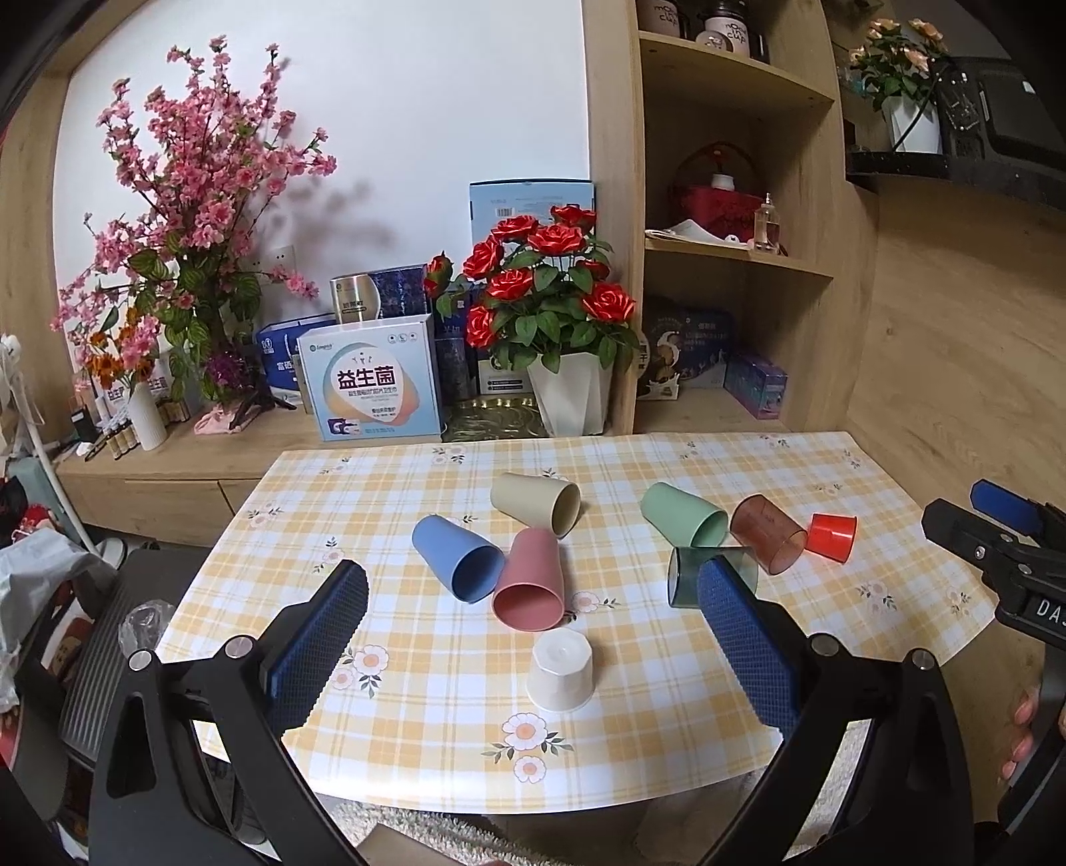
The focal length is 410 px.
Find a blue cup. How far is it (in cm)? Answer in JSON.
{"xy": [457, 560], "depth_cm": 39.7}
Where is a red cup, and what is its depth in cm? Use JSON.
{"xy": [831, 537], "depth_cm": 41.9}
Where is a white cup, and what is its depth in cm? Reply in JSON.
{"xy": [560, 671], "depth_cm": 28.8}
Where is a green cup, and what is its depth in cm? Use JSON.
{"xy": [683, 515], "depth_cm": 45.8}
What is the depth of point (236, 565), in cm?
45.3
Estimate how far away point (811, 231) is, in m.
0.61
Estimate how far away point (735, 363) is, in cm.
92.5
